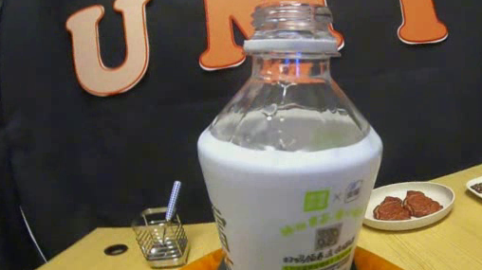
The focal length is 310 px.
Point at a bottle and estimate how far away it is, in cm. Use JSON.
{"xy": [288, 219], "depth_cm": 8.2}
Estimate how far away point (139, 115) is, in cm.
68.6
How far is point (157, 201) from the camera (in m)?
0.701
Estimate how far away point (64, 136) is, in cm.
68.8
